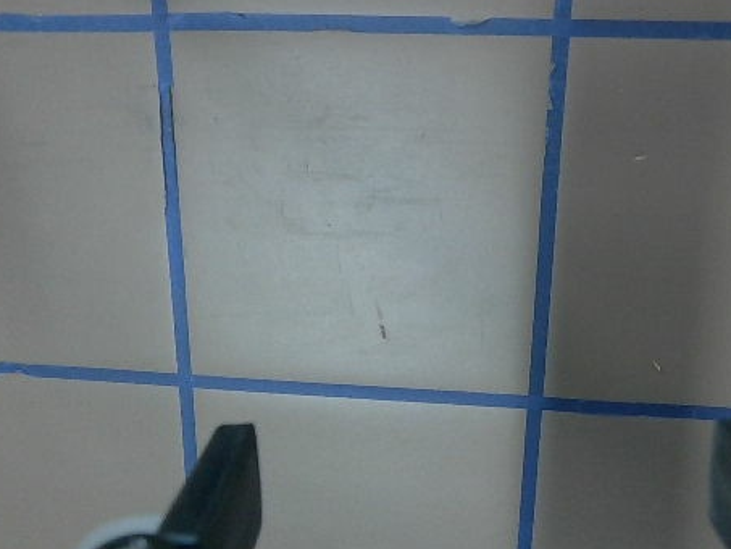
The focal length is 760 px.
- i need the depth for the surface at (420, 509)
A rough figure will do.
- 21 inches.
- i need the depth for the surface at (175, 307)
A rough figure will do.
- 20 inches.
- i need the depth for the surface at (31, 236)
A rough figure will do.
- 21 inches.
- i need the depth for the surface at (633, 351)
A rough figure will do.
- 19 inches.
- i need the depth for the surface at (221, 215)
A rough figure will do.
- 19 inches.
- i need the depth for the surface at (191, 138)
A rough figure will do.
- 19 inches.
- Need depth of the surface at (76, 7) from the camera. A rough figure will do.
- 19 inches.
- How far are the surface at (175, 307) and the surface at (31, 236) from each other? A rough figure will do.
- 4 inches.
